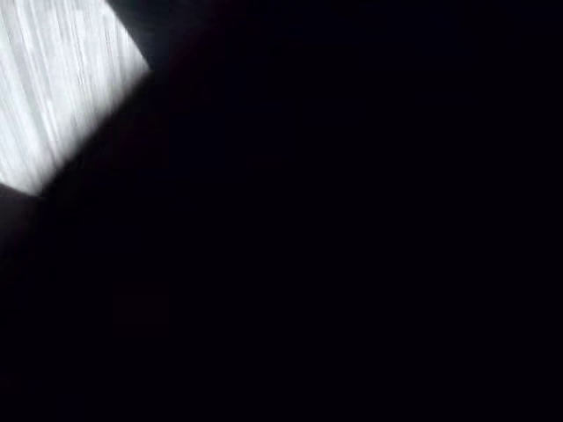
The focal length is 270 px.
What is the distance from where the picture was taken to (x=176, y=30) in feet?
0.173

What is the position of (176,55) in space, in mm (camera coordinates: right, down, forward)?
(-25, -36, 59)

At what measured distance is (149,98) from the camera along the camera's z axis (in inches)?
2.64

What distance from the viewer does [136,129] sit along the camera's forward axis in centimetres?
6.9

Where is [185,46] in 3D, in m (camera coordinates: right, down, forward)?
(-0.022, -0.036, 0.056)

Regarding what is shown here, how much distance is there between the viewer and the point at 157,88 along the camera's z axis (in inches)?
2.46

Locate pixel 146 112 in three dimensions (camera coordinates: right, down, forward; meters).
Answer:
(-0.036, -0.026, 0.067)

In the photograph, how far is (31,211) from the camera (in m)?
0.091

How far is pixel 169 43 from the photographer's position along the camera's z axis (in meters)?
0.056

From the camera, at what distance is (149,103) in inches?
2.60

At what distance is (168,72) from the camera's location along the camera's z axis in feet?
0.201

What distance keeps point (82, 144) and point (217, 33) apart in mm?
200

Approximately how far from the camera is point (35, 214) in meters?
0.089
